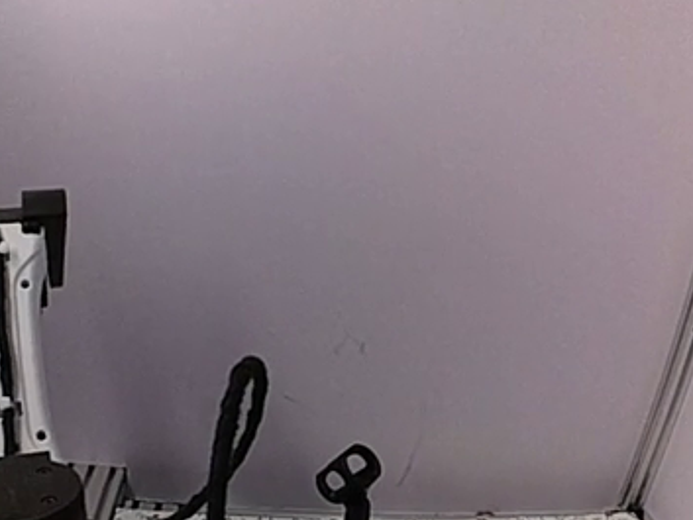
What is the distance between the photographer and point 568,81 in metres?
0.714

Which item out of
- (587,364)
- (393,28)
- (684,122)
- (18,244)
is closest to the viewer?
(18,244)

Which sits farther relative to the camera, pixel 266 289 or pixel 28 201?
pixel 266 289

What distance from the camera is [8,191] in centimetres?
70.3

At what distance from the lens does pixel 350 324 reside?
2.603 ft

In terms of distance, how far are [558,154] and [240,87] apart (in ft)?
1.193

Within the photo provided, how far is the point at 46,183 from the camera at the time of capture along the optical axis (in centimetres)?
70.4

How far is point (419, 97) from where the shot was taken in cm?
71.2

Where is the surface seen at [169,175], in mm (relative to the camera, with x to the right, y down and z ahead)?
(-194, -94, 719)

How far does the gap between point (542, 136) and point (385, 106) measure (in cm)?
18.3

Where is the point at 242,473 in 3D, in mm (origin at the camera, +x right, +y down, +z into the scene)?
(-140, 280, 846)

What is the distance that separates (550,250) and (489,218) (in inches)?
3.50

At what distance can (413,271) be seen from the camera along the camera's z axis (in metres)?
0.777

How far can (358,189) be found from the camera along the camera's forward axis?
741mm

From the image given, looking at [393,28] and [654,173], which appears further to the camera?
[654,173]

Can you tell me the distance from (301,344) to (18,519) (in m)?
0.591

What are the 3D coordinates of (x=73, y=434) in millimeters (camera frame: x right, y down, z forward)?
(-362, 222, 812)

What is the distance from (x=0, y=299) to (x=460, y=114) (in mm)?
522

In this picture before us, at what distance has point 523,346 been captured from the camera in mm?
823

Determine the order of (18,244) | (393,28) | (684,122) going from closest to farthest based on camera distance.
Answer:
(18,244) < (393,28) < (684,122)

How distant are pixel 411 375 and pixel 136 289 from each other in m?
0.351

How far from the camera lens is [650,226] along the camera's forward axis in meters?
0.780

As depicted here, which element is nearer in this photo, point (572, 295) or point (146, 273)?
point (146, 273)
